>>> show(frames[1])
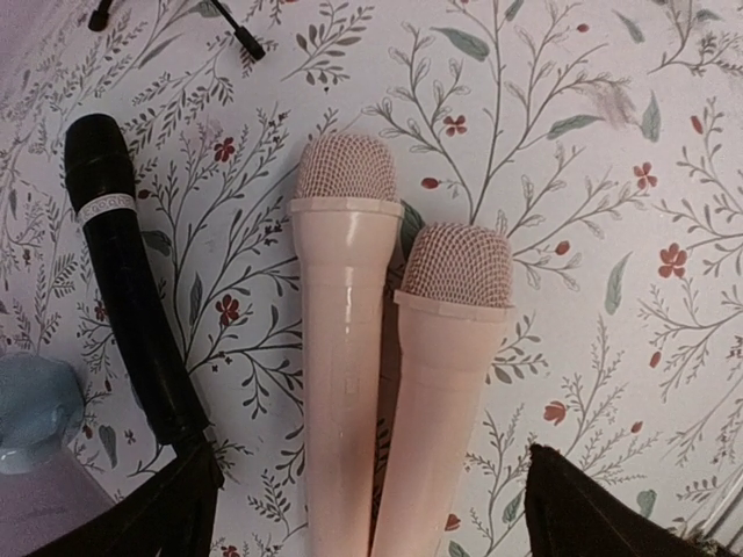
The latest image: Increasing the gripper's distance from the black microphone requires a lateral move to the right.
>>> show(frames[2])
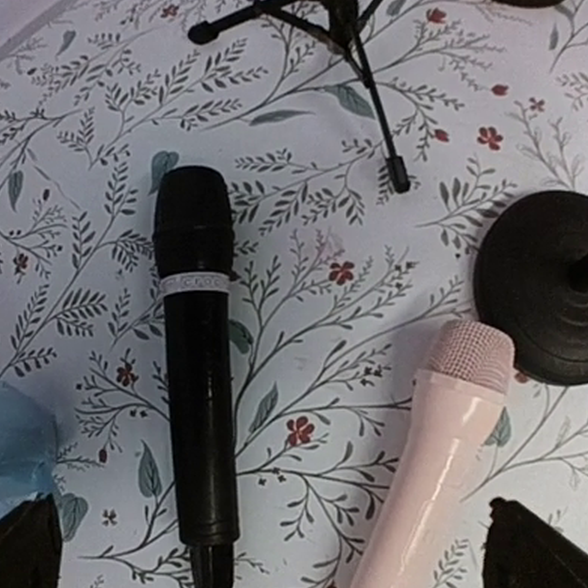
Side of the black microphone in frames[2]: left.
